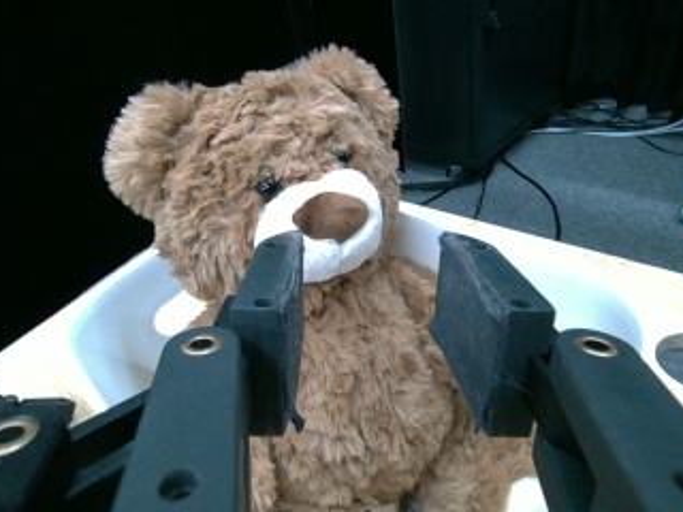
Question: Compute the depth of the surface at (575, 257) in camera coordinates. I need it in cm. Just the number.
Answer: 42.0

Question: The surface at (410, 227) is how far from the camera (cm)? Just the number.
Answer: 27.2

Question: The surface at (560, 210) closer than the surface at (13, 48)?
Answer: Nope.

Question: Give the depth of the surface at (577, 476) relative to the camera. I need it in cm. Just the number.
Answer: 6.6

Question: how far the surface at (13, 48) from the surface at (649, 212)
I need it in cm. Just the number.
Answer: 163.4

Question: Estimate depth: the surface at (649, 212). I need it in cm. Just the number.
Answer: 137.1

